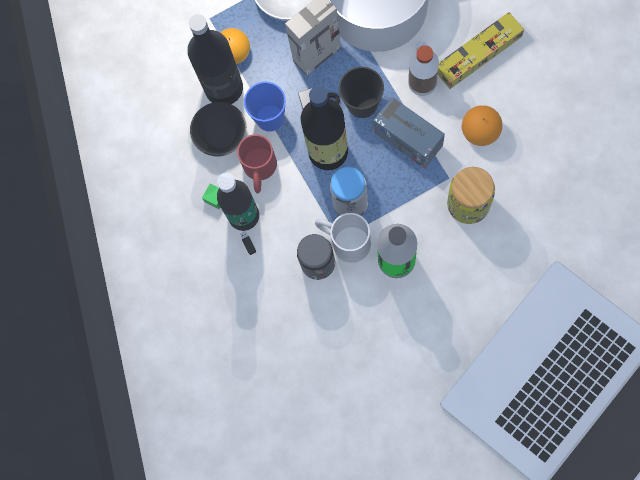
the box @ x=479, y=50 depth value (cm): 208
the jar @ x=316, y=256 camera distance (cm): 193
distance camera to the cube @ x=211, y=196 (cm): 205
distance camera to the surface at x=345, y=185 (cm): 192
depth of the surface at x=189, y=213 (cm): 208
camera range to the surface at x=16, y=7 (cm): 194
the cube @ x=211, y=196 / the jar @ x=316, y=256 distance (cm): 26
